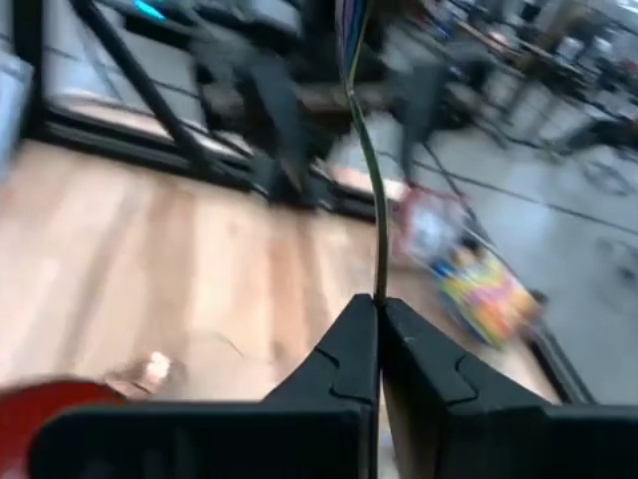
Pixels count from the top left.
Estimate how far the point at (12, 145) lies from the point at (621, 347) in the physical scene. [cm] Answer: 300.2
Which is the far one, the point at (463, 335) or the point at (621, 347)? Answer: point at (621, 347)
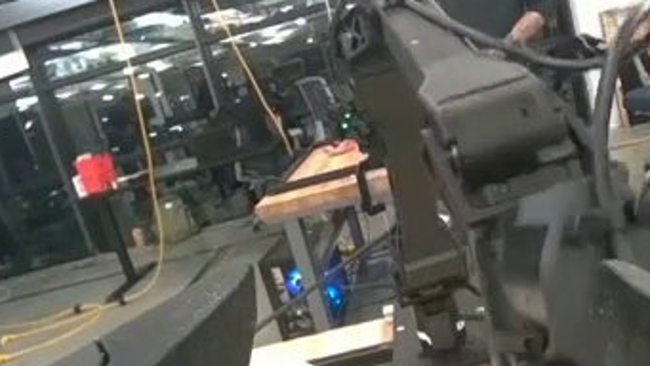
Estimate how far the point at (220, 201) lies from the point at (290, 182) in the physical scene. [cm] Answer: 273.9
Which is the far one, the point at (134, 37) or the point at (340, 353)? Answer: point at (134, 37)
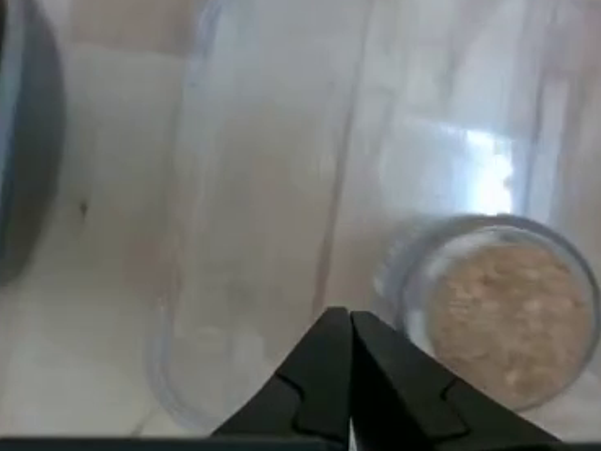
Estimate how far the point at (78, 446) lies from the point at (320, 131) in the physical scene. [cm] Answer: 13.3
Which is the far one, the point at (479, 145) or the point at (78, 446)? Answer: point at (479, 145)
